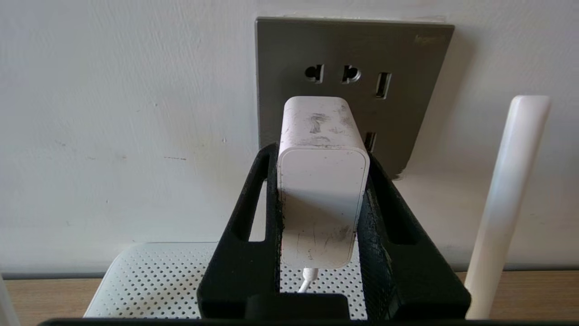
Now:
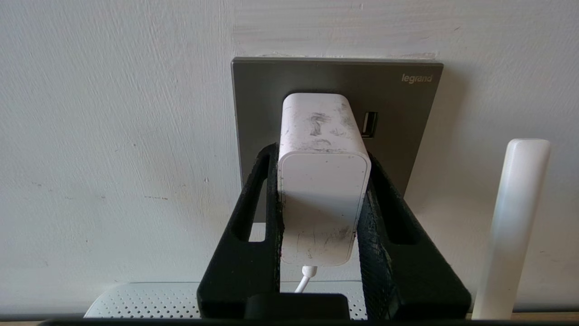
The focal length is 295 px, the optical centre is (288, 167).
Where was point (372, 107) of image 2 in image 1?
[384, 69]
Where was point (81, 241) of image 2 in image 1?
[102, 201]
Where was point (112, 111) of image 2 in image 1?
[136, 70]
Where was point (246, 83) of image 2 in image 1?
[268, 43]
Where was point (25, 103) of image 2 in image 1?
[52, 62]
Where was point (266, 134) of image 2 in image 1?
[285, 95]
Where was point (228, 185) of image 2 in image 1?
[245, 146]
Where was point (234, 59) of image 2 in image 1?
[257, 18]
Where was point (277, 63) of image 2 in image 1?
[298, 22]
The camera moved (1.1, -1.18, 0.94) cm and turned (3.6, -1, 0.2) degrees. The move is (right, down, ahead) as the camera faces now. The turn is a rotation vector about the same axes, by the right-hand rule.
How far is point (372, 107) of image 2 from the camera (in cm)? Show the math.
Match in image 1: (384, 69)
Lens distortion: small
With the camera's turn undone = (384, 69) rotated by (-3.6, 1, -0.2) degrees = (388, 88)
Parallax in y = 88 − 107 = -19 px
Pixels from centre = 88 − 167 = -79 px
Depth = (focal length × move down − pixels from centre × move ahead) ÷ parallax = (295 × (-1.18) − (-79) × 0.94) ÷ (-19) = (-348.1 − (-74.26)) ÷ (-19) = -273.84 ÷ (-19) = 14.4 cm
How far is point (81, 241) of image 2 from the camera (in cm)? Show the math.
Match in image 1: (102, 201)
Lens distortion: small
With the camera's turn undone = (102, 201) rotated by (-3.6, 1, -0.2) degrees = (108, 220)
Parallax in x = 108 − 81 = 27 px
Pixels from centre = 108 − 288 = -180 px
Depth = (focal length × move right − pixels from centre × move ahead) ÷ parallax = (295 × 1.1 − (-180) × 0.94) ÷ 27 = (324.5 − (-169.2)) ÷ 27 = 493.7 ÷ 27 = 18.3 cm
